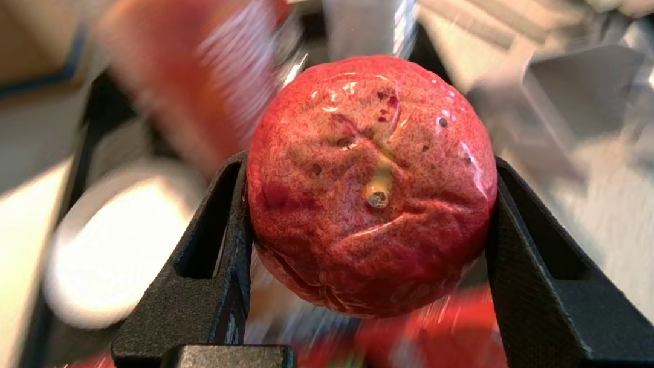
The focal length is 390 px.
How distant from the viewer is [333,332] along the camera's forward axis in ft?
0.726

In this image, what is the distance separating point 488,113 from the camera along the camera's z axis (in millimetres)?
331

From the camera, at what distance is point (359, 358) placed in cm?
21.3

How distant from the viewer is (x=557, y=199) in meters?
0.282

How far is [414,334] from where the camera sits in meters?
0.214

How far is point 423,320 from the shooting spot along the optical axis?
217 mm

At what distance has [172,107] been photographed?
0.197 meters
